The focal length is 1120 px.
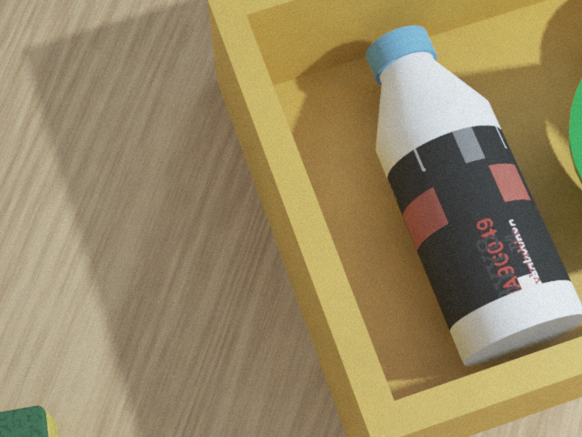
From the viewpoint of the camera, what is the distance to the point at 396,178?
1.593 ft

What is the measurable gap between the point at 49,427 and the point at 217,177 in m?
0.14

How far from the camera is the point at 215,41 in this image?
1.624 feet

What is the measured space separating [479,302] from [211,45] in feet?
0.64

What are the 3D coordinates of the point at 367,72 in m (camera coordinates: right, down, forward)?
(0.037, -0.071, 0.544)

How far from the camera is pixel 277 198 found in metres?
0.46

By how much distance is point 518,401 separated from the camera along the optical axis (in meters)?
0.43

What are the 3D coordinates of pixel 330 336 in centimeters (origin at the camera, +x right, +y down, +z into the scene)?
(1.5, 4.5, 43.0)

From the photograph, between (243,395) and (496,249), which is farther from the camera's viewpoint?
(243,395)

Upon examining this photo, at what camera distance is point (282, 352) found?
497mm

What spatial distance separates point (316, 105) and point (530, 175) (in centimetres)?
10.6

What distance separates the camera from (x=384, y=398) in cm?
41.5

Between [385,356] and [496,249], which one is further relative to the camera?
[385,356]

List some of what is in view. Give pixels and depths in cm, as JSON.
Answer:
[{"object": "bottle", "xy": [466, 207], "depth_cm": 46.2}]

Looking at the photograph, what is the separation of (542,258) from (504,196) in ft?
0.10

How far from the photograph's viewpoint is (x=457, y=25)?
55.0 cm

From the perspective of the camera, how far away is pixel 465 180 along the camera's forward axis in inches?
18.32

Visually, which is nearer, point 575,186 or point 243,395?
point 243,395
